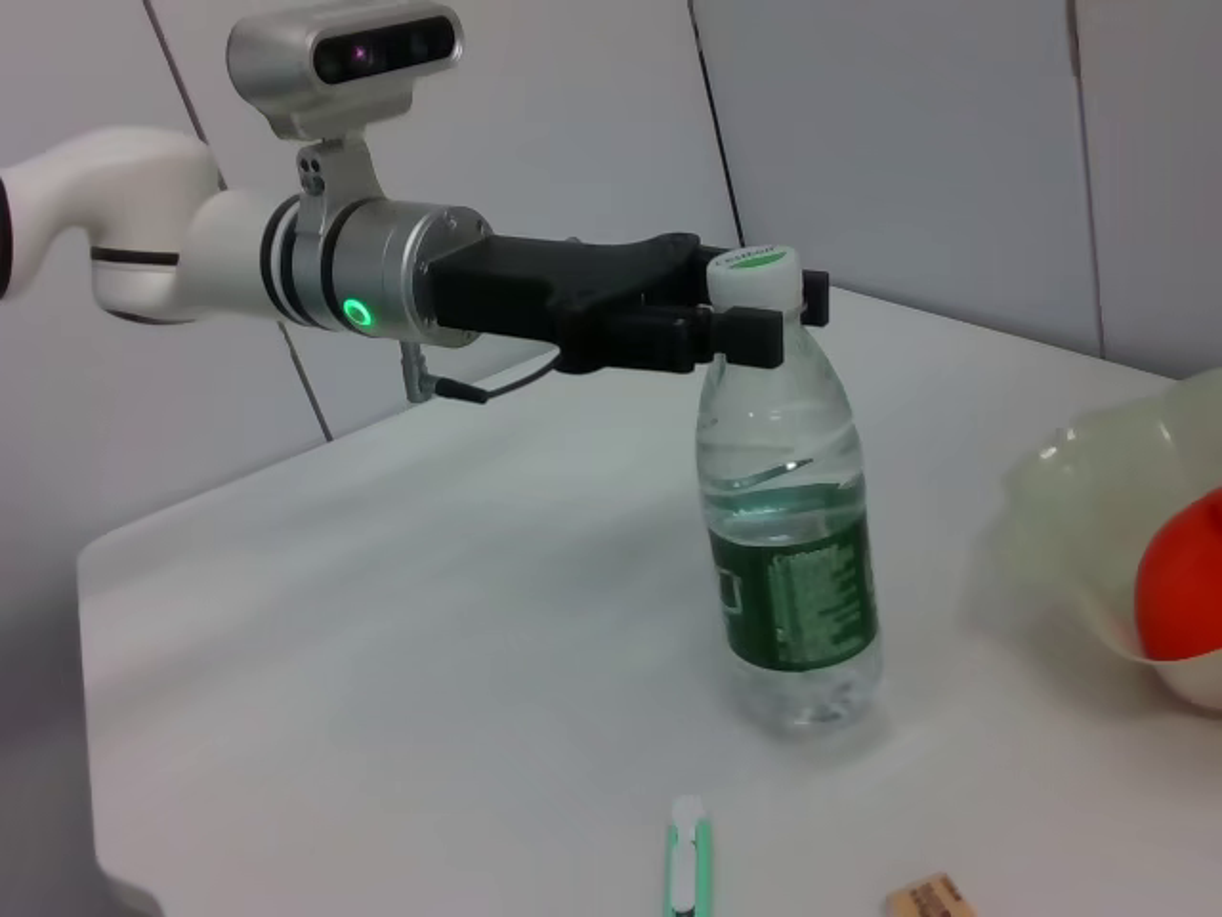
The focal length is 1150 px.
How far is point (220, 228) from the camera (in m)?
0.487
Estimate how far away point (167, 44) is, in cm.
76.9
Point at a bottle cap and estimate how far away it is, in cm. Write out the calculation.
Position in the image: (760, 276)
Edge pixels: (707, 277), (800, 277)
Size in the image = 800 − 707 = 93 px
True size ≈ 3.1 cm
Depth = focal length × true size ÷ size in the image = 1150 × 3.1 ÷ 93 = 38.3 cm
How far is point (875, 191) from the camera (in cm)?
82.7
